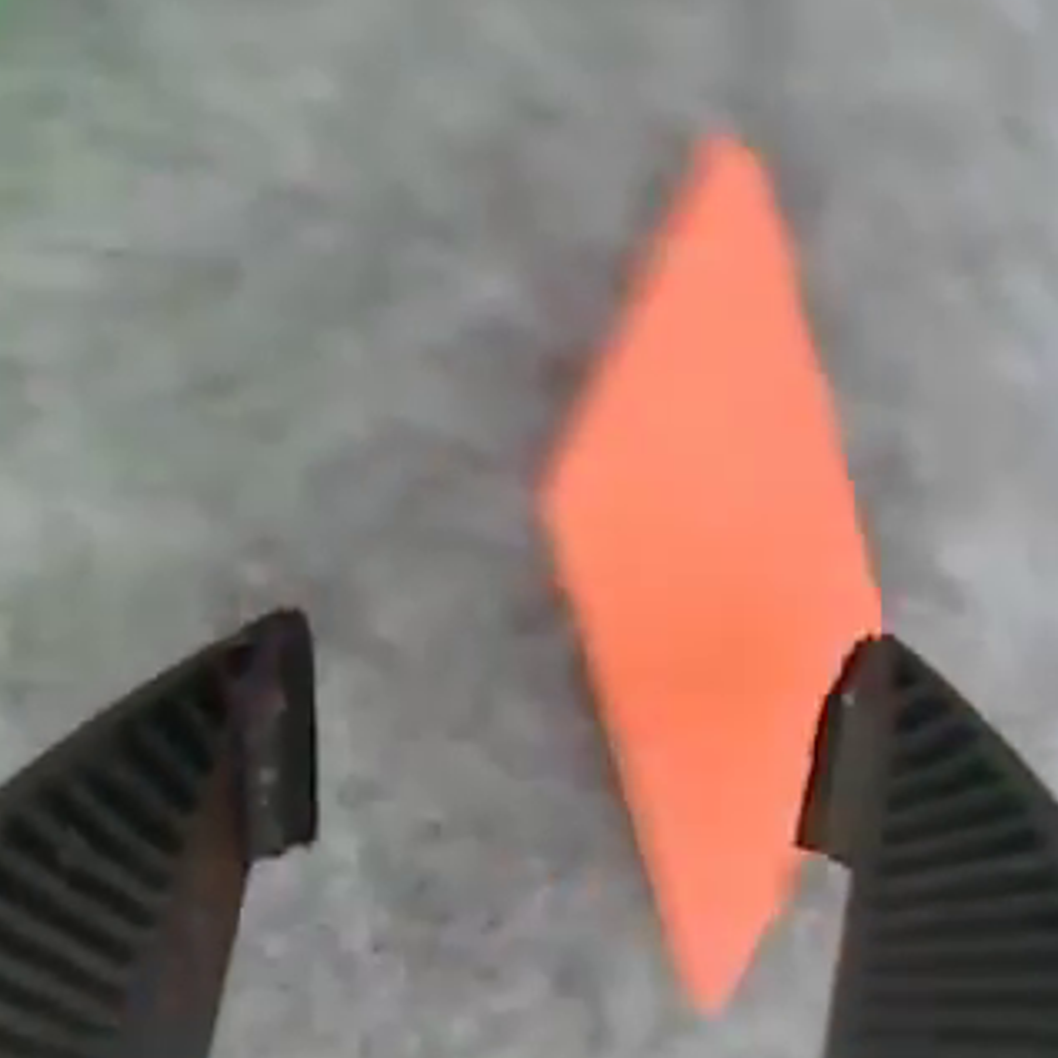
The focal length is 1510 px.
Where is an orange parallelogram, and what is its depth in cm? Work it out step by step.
Position in the image: (702, 518)
Opposite edges: (575, 609), (860, 538)
Apparent size = sqrt((860 - 575)^2 + (609 - 538)^2) = 294 px
True size: about 2.8 cm
Depth = focal length * true size / apparent size = 1510 * 2.8 / 294 = 14.4 cm
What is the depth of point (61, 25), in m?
0.127
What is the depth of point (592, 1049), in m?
0.145
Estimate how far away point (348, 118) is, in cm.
13.1
